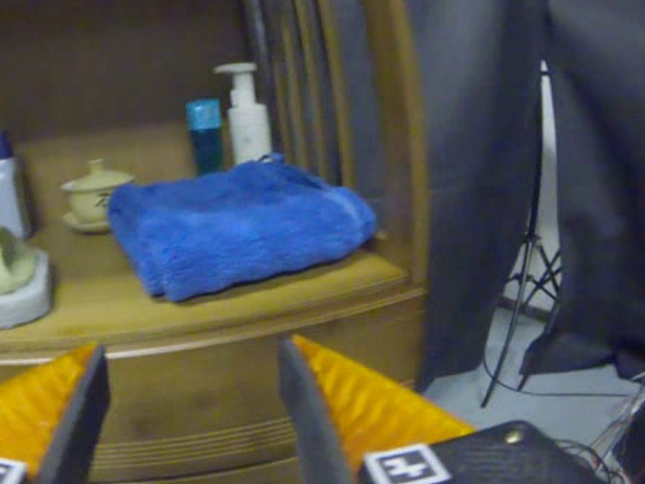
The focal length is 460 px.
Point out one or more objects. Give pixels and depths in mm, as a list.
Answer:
- small bottle [6,188]: 404 mm
- lidded cup [98,191]: 421 mm
- light stand [525,280]: 1206 mm
- pump bottle [246,116]: 492 mm
- folded blue towel [234,224]: 296 mm

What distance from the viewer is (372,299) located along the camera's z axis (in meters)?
0.306

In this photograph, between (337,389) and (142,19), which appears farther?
(142,19)

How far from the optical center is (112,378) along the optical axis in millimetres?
243

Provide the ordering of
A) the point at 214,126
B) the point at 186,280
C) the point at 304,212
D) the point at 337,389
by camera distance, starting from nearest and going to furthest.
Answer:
the point at 337,389
the point at 186,280
the point at 304,212
the point at 214,126

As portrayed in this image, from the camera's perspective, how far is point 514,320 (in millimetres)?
1154

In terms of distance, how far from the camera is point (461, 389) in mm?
1176

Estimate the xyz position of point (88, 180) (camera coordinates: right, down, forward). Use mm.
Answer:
(-237, -68, 424)

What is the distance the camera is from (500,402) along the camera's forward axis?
1117mm

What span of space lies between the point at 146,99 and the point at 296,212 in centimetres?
34.4

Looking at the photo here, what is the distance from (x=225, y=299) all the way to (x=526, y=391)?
3.786 ft

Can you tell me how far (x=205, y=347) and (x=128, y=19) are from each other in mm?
490

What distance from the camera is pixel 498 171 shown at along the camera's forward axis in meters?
0.896

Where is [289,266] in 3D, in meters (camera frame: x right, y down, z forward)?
(-0.021, 0.019, 0.306)

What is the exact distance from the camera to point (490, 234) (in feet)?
3.142

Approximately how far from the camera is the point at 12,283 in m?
0.244

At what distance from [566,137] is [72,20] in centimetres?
106.3

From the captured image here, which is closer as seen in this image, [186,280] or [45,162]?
[186,280]
